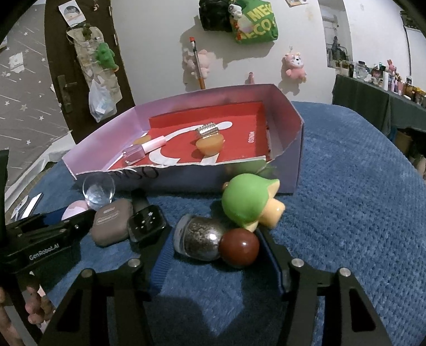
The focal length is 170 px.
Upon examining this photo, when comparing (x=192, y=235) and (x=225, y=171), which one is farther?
(x=225, y=171)

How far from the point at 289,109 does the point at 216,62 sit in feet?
4.288

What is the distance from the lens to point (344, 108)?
0.341 m

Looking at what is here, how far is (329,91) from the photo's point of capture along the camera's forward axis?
113.4 centimetres

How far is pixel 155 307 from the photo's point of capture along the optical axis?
0.086m

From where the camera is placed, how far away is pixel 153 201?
171 millimetres

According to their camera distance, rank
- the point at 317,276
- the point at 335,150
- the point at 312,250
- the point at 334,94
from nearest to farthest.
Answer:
the point at 317,276, the point at 312,250, the point at 335,150, the point at 334,94

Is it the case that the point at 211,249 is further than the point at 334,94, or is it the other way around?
the point at 334,94

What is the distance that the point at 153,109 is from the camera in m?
0.356

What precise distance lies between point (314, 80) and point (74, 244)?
5.471ft

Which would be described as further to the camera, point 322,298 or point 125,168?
point 125,168

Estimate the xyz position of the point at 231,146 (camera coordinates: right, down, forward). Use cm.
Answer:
(2.6, -3.7, 23.6)

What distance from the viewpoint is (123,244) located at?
5.32 inches

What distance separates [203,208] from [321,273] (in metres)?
0.113

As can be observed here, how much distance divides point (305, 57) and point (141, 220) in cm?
156.0

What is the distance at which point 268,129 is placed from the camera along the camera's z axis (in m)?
0.256

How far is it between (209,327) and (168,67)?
156.1 centimetres

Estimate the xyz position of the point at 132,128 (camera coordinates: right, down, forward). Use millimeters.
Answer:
(-189, -108, 364)

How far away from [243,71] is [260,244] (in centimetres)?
140.8

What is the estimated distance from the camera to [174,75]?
1264 mm

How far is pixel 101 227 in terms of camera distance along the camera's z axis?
0.437 ft

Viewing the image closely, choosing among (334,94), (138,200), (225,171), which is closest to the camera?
(225,171)

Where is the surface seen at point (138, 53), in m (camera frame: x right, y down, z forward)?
(-0.654, -1.060, 1.134)
